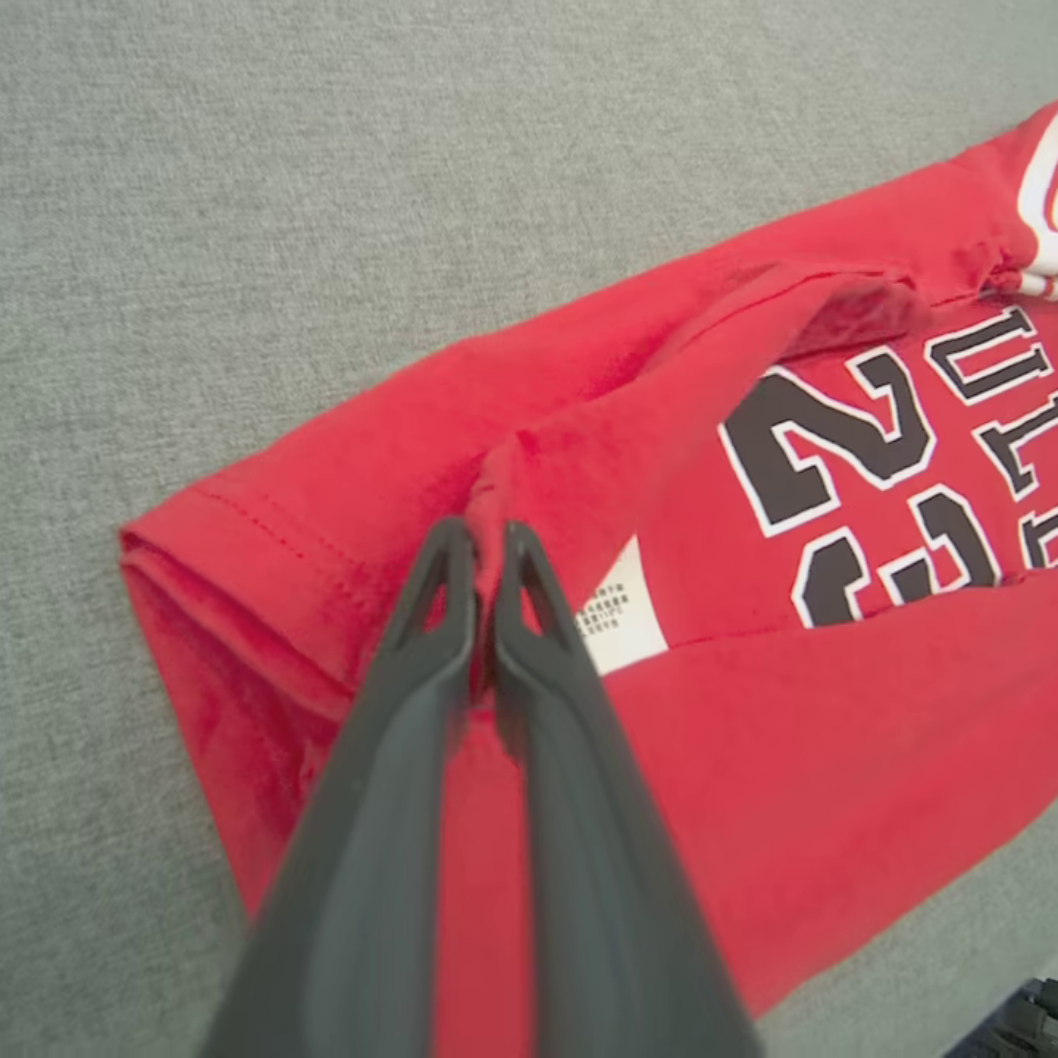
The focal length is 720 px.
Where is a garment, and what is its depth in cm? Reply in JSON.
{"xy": [888, 409], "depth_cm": 21.2}
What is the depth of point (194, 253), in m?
0.16
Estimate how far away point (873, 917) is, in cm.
16.8
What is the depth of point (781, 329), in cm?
17.8
